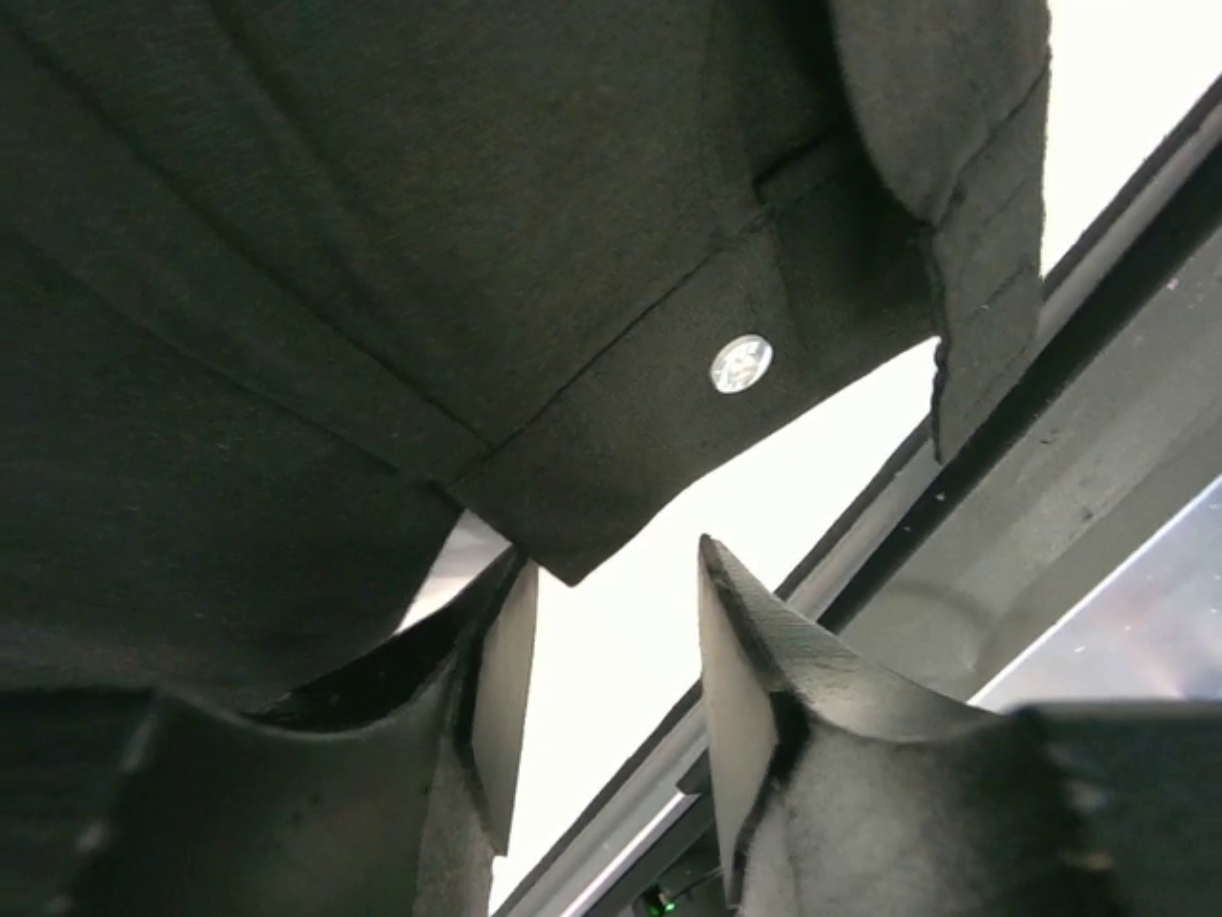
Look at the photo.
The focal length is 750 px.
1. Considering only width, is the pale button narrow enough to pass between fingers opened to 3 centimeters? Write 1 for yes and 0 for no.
1
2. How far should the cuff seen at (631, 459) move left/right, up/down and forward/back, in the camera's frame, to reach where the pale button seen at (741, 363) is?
right: 1.9 centimeters, up: 1.7 centimeters, back: 0.2 centimeters
